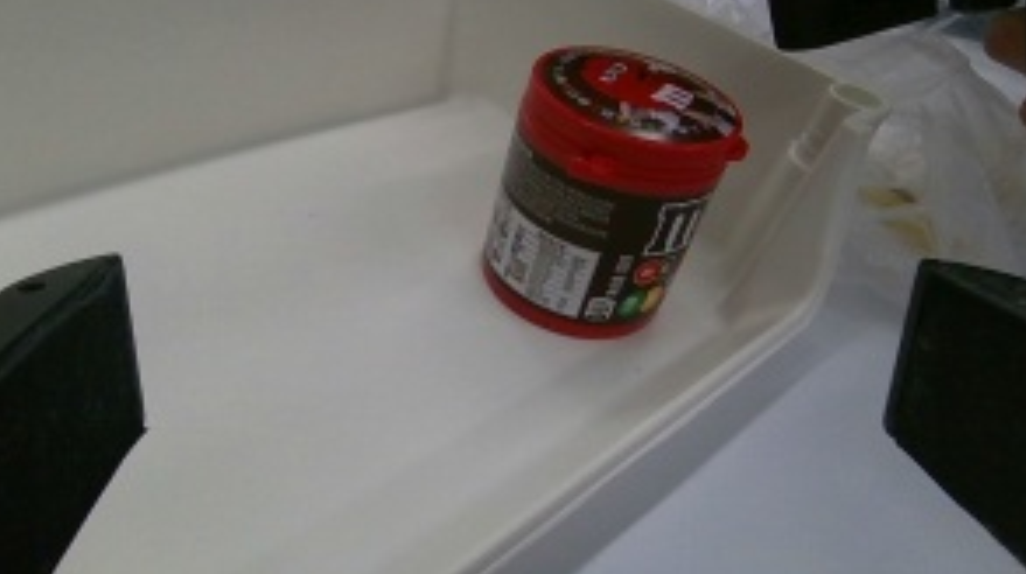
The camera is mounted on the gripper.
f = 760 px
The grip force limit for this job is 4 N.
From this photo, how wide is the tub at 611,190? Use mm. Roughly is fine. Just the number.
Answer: 60
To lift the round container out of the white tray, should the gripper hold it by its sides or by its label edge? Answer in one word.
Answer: Sides
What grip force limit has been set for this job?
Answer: The grip force limit is 4 N.
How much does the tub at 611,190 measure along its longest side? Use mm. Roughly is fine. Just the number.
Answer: 91
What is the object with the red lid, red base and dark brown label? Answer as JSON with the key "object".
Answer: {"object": "candy tub"}
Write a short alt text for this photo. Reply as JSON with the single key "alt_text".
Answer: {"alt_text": "A small round container with a lid stands in a white tray, seen between two black gripper fingers."}
